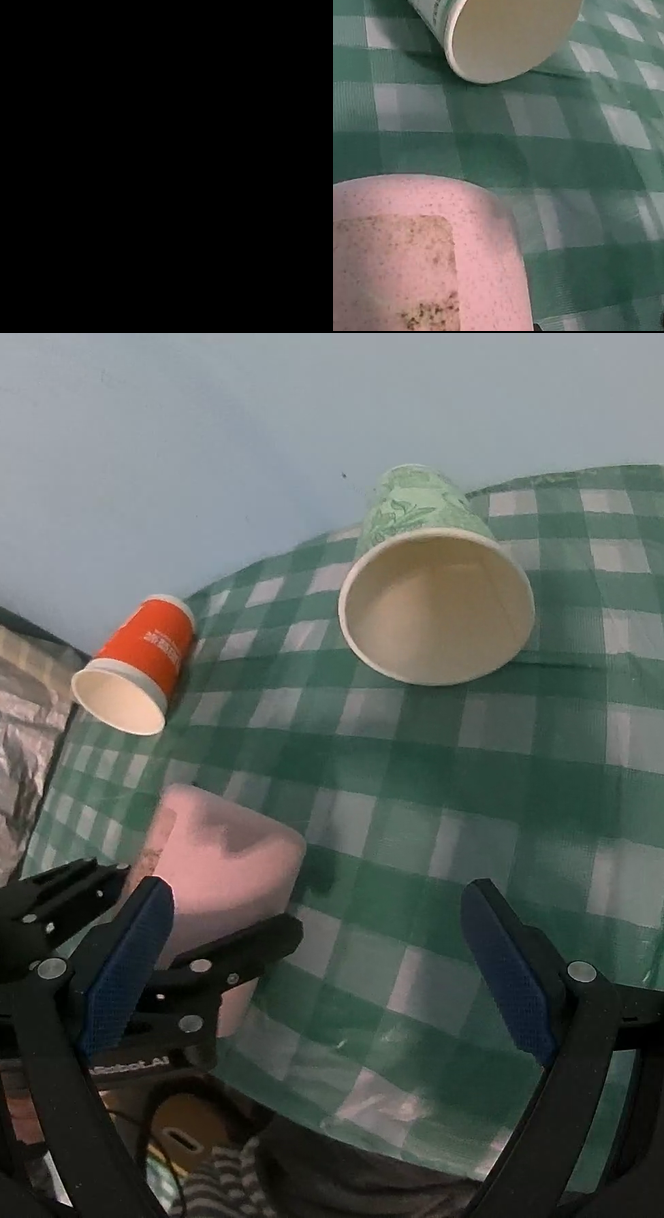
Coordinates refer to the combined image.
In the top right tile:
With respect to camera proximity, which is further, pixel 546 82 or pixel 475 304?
pixel 546 82

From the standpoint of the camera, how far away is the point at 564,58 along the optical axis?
0.248 m

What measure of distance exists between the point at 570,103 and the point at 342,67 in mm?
132

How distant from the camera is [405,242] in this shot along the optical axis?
0.069 m

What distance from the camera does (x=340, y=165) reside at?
150 mm

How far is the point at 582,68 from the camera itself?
9.88 inches

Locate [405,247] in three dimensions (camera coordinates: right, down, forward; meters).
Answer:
(-0.018, 0.016, 0.069)

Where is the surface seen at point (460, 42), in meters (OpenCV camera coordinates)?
(-0.016, -0.061, 0.178)

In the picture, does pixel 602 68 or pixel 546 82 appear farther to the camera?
pixel 602 68

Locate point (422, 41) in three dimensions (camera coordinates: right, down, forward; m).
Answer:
(-0.040, -0.072, 0.206)

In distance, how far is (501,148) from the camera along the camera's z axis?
188 millimetres

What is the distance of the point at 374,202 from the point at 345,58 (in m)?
0.137

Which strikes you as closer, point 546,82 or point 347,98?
point 347,98

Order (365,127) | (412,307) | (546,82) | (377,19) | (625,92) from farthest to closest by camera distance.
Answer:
(625,92)
(546,82)
(377,19)
(365,127)
(412,307)

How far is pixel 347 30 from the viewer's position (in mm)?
191

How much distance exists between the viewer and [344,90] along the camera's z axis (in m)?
0.170

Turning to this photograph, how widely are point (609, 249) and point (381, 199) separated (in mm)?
144

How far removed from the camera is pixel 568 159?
0.203m

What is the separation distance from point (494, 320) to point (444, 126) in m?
0.123

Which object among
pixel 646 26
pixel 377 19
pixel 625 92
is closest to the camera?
pixel 377 19

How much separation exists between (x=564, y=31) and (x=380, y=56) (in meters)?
0.104

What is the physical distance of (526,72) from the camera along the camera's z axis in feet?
0.736

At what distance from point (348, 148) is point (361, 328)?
0.111 m
